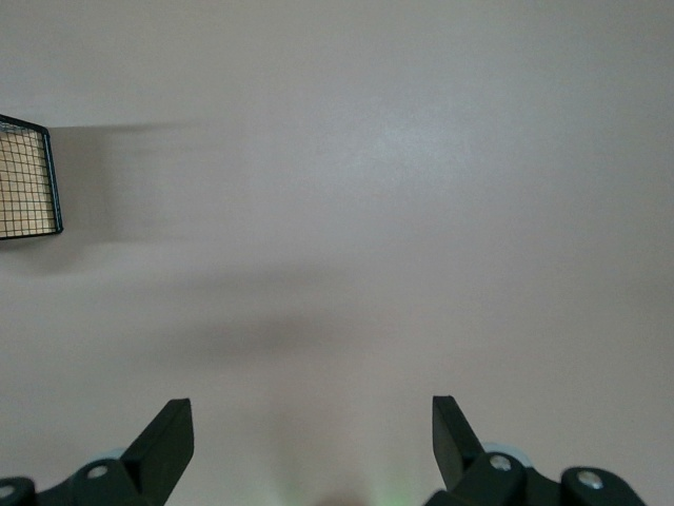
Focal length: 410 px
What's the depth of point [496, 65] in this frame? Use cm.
58.7 centimeters or so.
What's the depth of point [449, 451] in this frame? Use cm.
12.6 centimeters or so.
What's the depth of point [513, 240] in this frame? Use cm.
62.1 centimeters or so.
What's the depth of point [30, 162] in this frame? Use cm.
58.1 centimeters or so.
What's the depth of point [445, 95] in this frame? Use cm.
59.3 centimeters or so.
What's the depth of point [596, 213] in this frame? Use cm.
61.5 centimeters or so.
